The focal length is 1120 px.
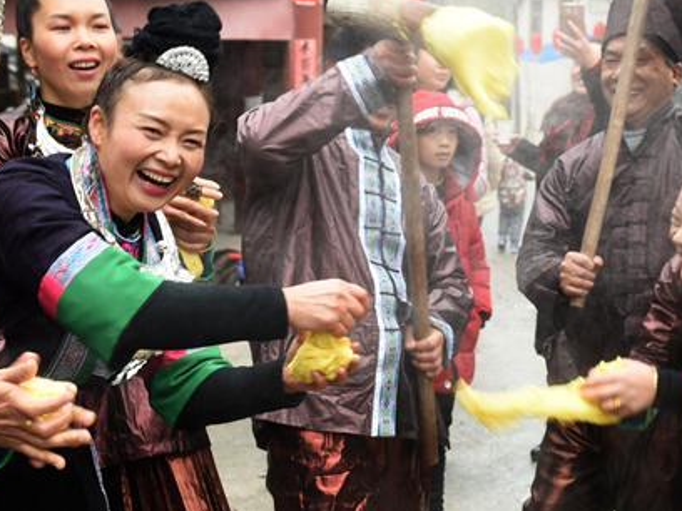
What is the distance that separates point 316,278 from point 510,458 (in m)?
2.94

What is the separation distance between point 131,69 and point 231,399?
0.73 metres

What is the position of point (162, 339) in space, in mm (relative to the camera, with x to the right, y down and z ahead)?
(-320, 153, 2064)

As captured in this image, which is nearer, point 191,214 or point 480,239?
point 191,214

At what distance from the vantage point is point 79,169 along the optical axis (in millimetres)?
2360

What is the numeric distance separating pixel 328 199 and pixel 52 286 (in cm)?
91

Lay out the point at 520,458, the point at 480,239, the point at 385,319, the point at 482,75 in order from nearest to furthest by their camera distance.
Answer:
1. the point at 482,75
2. the point at 385,319
3. the point at 480,239
4. the point at 520,458

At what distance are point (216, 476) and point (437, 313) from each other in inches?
28.5

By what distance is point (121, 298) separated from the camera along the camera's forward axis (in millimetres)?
2055

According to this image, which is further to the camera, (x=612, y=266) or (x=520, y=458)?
(x=520, y=458)

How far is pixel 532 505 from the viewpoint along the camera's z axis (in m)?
3.34

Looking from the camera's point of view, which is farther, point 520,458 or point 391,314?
point 520,458

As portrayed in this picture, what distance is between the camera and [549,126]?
5661 mm

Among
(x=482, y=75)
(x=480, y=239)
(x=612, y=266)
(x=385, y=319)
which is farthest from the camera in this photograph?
(x=480, y=239)

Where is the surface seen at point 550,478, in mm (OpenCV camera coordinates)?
(621, 661, 3277)

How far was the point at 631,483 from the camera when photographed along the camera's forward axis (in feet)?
10.7

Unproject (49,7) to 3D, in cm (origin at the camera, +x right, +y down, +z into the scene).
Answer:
(-76, -65, 303)

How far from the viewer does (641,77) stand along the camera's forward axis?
332 cm

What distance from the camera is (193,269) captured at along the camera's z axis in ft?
9.34

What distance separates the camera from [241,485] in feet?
16.7

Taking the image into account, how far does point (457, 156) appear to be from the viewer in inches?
177

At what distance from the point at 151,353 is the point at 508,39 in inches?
40.3

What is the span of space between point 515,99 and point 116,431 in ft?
24.8
